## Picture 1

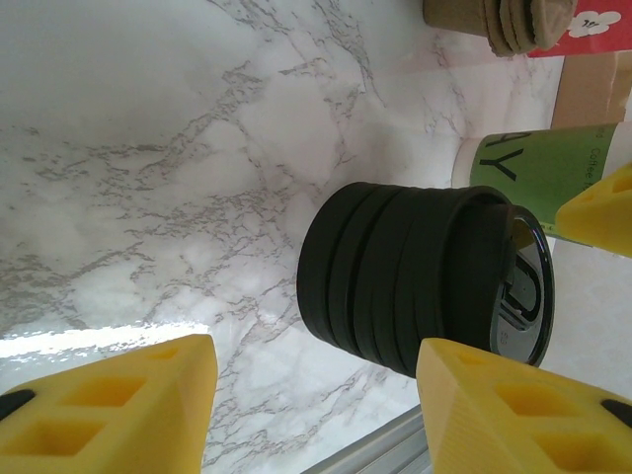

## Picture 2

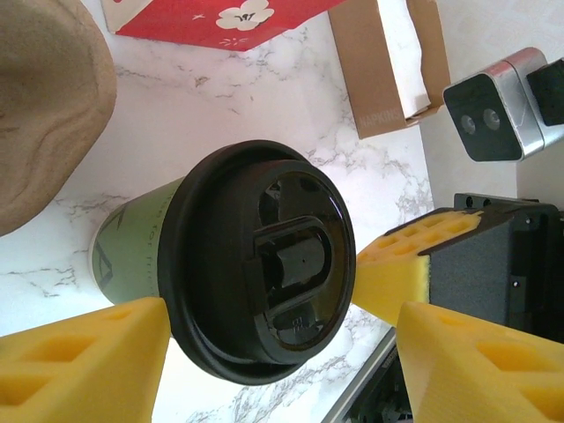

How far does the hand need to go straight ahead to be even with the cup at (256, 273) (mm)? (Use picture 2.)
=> 8 mm
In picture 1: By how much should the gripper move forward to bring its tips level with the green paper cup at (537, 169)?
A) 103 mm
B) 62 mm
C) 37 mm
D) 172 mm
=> D
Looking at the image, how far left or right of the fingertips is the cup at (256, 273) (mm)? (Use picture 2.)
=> left by 8 mm
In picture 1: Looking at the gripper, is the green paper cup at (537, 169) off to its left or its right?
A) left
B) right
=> B
